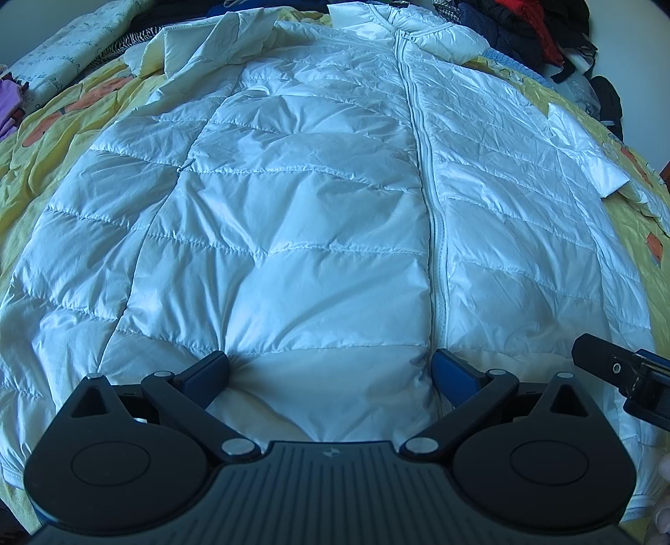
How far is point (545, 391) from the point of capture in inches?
2.86

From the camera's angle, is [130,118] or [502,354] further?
[130,118]

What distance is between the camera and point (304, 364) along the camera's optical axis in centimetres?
14.0

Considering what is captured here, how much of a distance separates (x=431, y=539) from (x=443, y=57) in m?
0.571

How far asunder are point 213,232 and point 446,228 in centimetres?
14.8

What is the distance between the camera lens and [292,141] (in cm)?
21.9

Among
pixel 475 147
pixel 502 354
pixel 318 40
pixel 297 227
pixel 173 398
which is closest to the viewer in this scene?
pixel 173 398

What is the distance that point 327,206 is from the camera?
18.7 cm

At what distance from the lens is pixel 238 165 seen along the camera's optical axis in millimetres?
205

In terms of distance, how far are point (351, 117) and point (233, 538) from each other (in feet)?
0.947

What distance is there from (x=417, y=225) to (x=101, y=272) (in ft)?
0.651

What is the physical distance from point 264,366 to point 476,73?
20.35 inches

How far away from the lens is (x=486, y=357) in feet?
0.477

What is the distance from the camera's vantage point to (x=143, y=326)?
0.139m

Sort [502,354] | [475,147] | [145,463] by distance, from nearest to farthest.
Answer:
1. [145,463]
2. [502,354]
3. [475,147]

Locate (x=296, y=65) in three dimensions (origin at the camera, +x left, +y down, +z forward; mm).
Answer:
(42, -263, 323)

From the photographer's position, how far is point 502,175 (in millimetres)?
247

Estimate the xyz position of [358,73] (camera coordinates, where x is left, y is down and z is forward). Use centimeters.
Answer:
(-3.5, -25.0, 32.6)

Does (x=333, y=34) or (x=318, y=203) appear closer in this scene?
(x=318, y=203)

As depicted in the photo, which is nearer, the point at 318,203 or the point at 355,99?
the point at 318,203

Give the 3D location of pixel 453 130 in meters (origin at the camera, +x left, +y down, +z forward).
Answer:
(-0.125, -0.151, 0.278)

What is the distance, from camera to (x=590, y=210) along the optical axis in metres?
0.254

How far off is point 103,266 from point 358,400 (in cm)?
16.3
